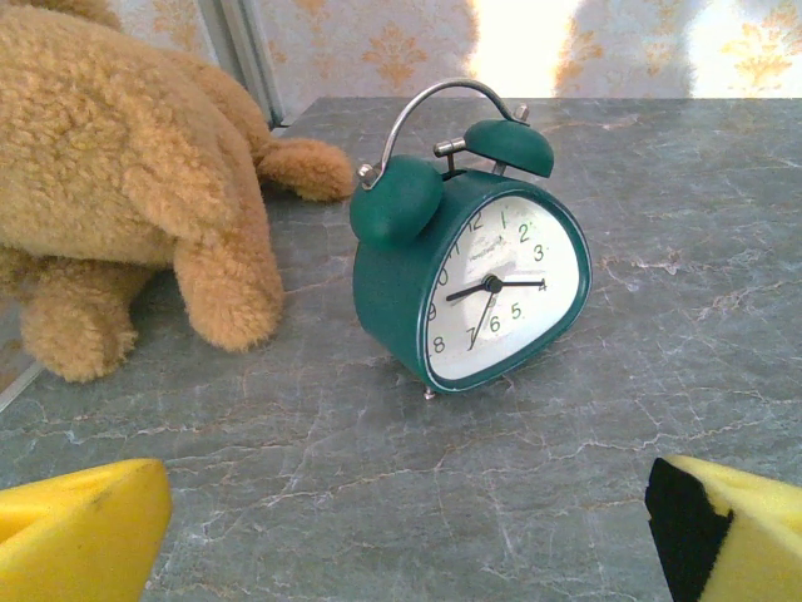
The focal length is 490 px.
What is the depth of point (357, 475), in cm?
18.7
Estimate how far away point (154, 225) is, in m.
0.213
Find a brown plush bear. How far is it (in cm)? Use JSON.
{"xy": [127, 187], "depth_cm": 19.0}
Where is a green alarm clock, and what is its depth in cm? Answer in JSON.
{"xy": [469, 284], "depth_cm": 18.5}
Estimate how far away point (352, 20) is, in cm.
42.6
